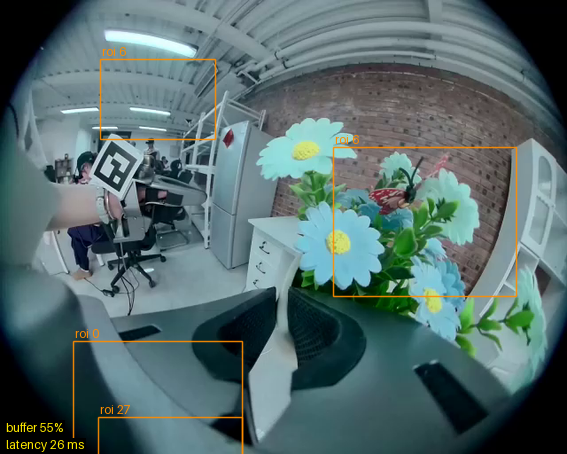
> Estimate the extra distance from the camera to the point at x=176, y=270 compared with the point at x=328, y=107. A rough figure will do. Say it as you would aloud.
six inches
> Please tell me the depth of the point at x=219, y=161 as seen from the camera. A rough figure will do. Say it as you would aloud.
forty-nine inches
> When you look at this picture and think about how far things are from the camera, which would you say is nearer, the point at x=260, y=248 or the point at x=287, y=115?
the point at x=260, y=248
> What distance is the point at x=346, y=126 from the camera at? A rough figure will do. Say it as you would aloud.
thirty-eight inches
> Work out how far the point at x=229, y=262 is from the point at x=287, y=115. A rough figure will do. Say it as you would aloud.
seventy-two inches
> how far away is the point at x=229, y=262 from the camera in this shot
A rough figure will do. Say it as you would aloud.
fifty-four inches
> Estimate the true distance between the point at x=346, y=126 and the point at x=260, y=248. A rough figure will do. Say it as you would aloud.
fifty-one inches
